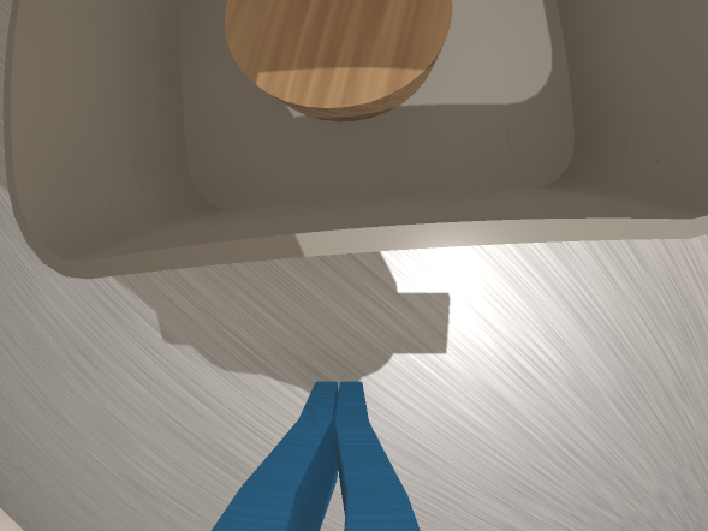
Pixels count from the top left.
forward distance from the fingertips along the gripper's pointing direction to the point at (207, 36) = 1.6 centimeters.
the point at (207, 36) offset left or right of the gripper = 4.2 centimeters to the left.
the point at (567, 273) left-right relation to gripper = Right.
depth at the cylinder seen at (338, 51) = 7.0 centimeters.
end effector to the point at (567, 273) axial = 1.5 centimeters.
